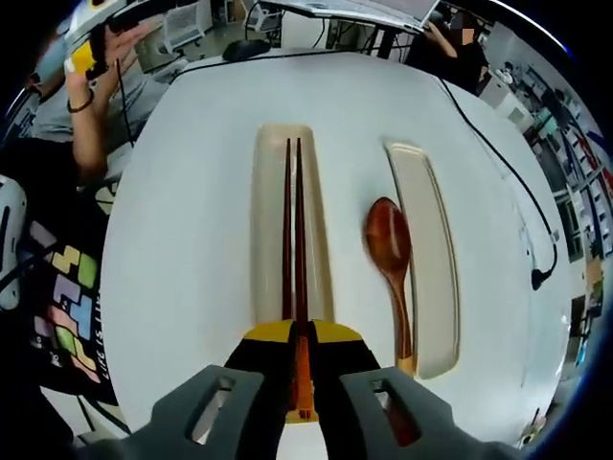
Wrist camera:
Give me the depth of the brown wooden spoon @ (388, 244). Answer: ~14.6 cm
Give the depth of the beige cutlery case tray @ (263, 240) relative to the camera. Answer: ~15.3 cm
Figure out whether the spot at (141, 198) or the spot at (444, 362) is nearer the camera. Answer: the spot at (444, 362)
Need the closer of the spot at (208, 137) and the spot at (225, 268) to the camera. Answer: the spot at (225, 268)
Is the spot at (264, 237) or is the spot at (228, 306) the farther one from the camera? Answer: the spot at (264, 237)
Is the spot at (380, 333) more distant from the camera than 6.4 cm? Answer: yes
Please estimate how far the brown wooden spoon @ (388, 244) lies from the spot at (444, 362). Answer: ~13.1 cm
